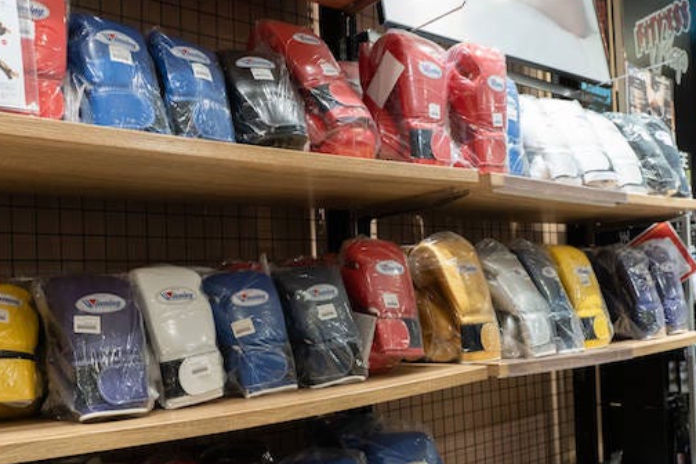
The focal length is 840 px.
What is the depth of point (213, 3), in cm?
213.7
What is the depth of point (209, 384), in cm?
158.4
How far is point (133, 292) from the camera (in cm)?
160.2
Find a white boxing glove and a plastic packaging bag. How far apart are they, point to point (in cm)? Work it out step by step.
White boxing glove: at (180, 334), depth ≈ 158.6 cm
Plastic packaging bag: at (93, 347), depth ≈ 148.9 cm
Gap in the image plane ≈ 14.6 cm
Depth gap = 158.6 − 148.9 = 9.7 cm
Distance = √(gap in the image plane² + depth gap²) = √(14.6² + 9.7²) = 17.5 cm
